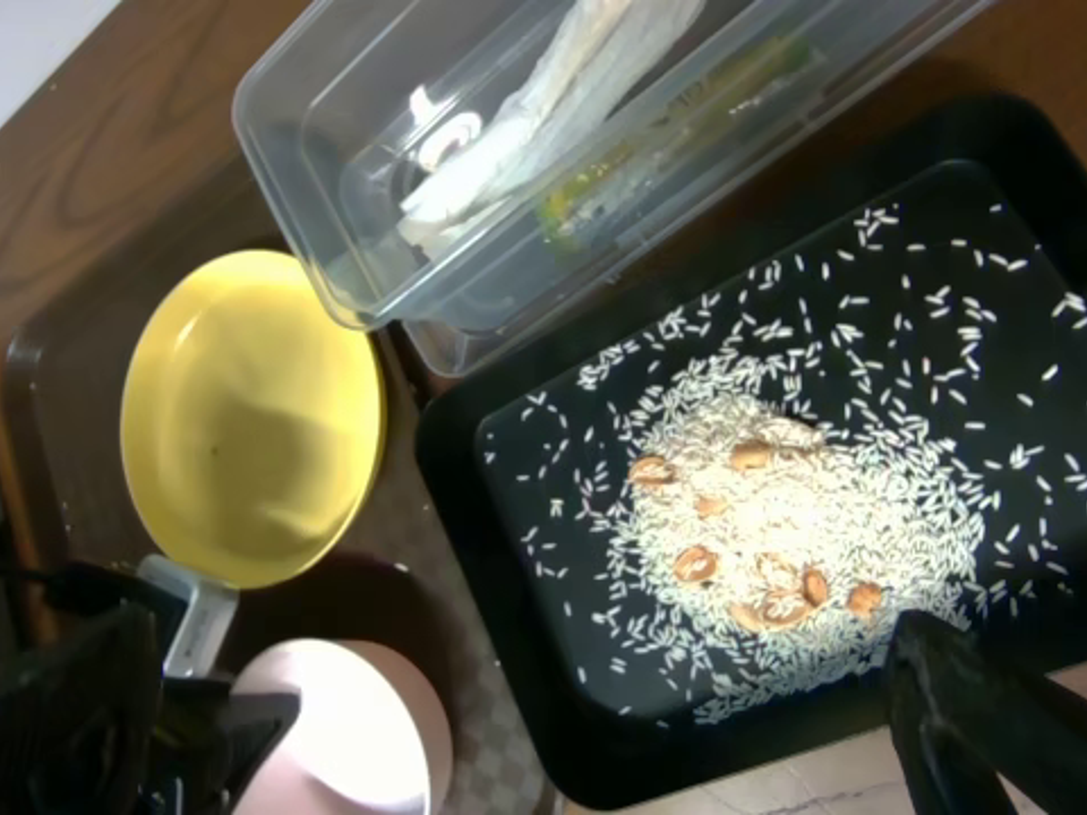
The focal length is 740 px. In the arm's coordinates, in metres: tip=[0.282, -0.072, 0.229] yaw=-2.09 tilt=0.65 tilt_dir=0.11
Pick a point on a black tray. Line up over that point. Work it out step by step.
Black tray: pixel (983, 150)
Spot straight below the gripper: (740, 533)
Error right in the picture ≈ 0.092 m
Error up in the picture ≈ 0.147 m
Picture right, in the arm's axes = (cos(yaw), sin(yaw)) = (cos(-2.09), sin(-2.09)) = (-0.496, -0.868)
Picture up, in the arm's axes = (-sin(yaw), cos(yaw)) = (0.868, -0.496)
Move = error right × picture right + error up × picture up = 0.092 × (-0.496, -0.868) + 0.147 × (0.868, -0.496) = (0.082, -0.153) m
Target = tip + move = (0.282, -0.072) + (0.082, -0.153) = (0.364, -0.225) m
Distance to move = √(0.082² + (-0.153)²) = 0.174 m
Lined up to begin with (within 0.02 m)? 0.174 ≥ 0.02, so no
